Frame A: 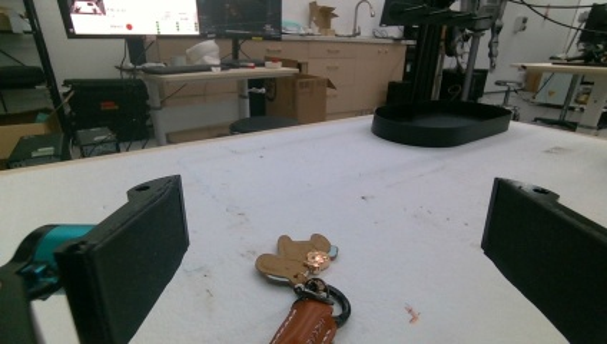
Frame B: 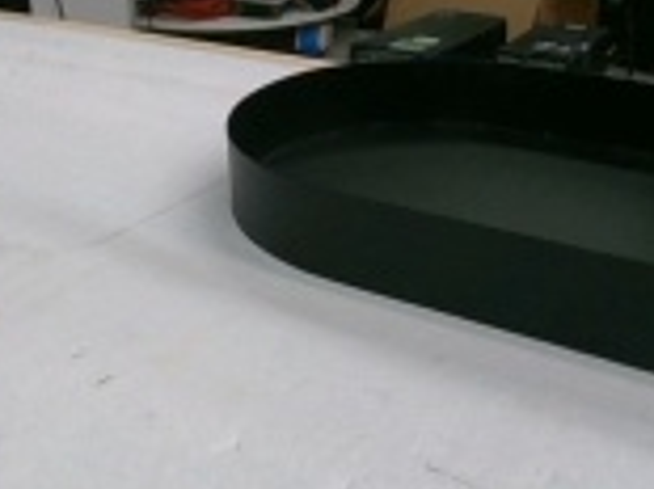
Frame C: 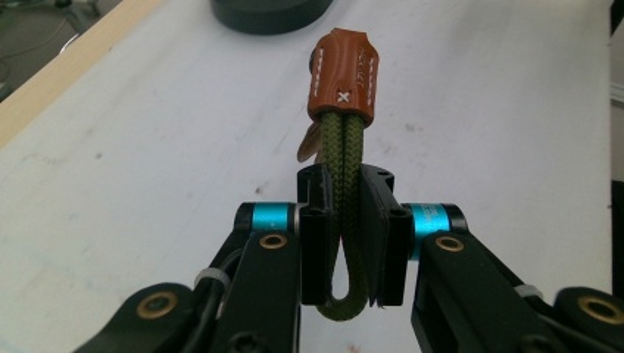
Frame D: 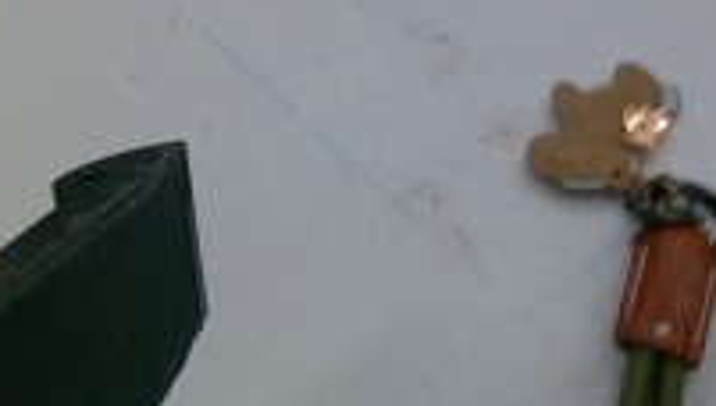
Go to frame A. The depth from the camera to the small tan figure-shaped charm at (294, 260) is 7.7 inches.
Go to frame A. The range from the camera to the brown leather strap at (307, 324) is 5.6 inches.
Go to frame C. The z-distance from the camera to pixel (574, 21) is 14.0 inches.
